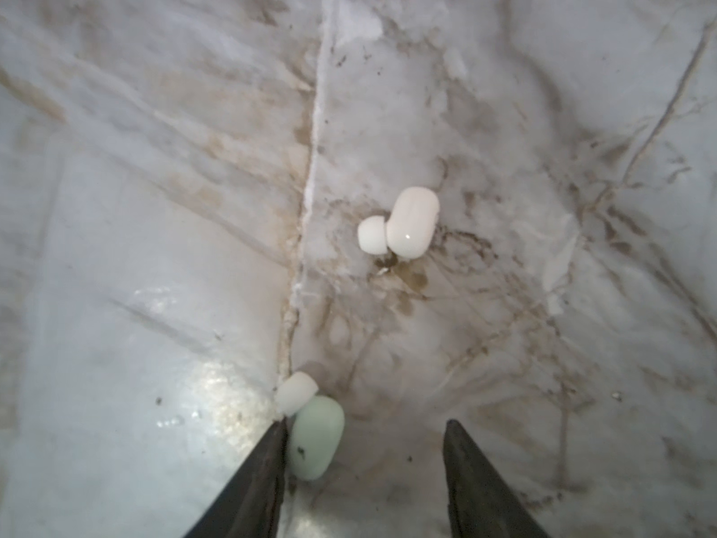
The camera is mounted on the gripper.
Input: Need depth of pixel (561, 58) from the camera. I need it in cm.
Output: 10.9cm
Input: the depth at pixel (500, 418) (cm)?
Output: 10.2cm
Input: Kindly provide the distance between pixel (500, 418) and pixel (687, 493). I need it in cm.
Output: 7.2cm
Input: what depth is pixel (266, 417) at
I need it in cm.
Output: 9.9cm
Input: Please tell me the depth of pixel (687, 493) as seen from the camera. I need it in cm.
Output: 10.3cm
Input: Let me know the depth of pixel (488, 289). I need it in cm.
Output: 10.4cm
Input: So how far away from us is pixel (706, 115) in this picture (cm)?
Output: 11.0cm
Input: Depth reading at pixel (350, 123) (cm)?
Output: 10.5cm
